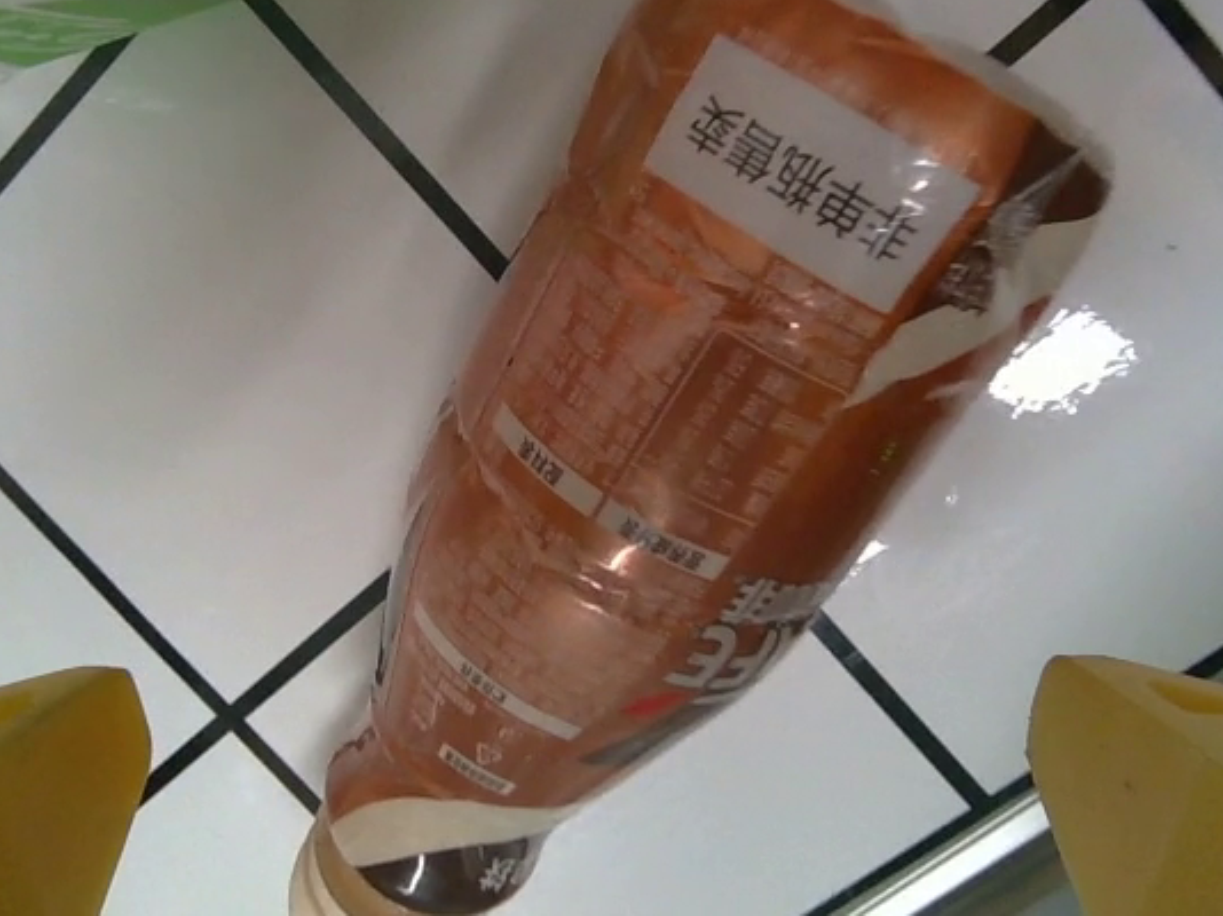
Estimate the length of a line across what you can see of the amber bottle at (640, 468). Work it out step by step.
Actual span ≈ 5.1 cm
Endpoints: (460, 369), (842, 579)
Apparent span = sqrt((842 - 460)^2 + (579 - 369)^2) = 436 px
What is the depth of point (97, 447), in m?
0.167
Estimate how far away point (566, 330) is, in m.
0.095
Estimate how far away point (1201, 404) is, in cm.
14.0
